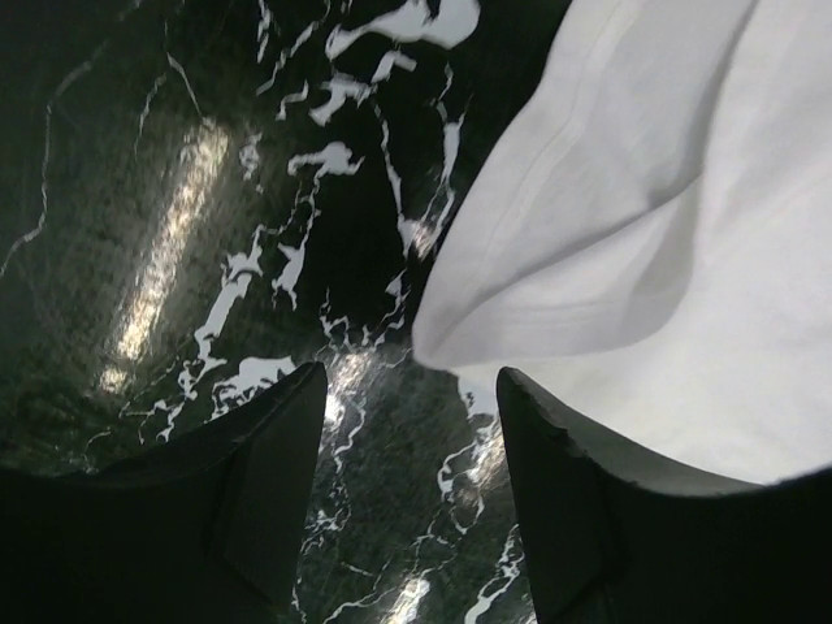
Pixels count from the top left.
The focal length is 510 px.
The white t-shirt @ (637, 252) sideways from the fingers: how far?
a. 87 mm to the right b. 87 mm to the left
a
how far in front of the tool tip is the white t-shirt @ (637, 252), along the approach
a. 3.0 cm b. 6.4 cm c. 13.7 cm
b
